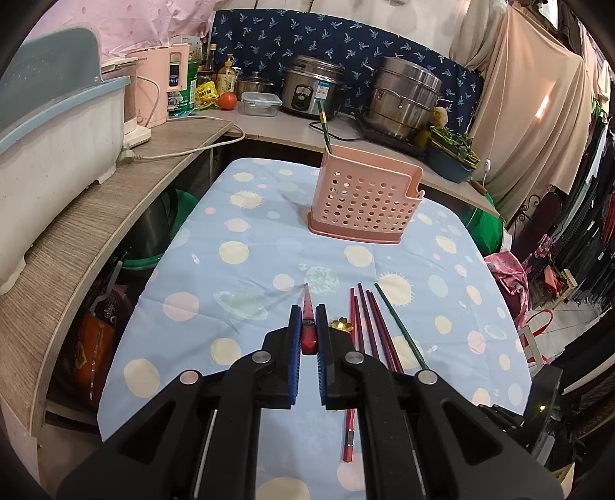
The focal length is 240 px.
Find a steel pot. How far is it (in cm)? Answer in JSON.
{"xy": [408, 100], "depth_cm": 67.4}
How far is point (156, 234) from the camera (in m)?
0.524
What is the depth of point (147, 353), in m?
0.204
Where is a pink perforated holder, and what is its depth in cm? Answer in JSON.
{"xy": [365, 200], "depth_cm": 36.6}
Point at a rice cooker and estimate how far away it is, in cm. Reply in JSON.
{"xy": [311, 92], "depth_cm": 76.0}
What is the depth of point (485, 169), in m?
0.808
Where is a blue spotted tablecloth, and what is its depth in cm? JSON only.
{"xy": [269, 239], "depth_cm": 37.9}
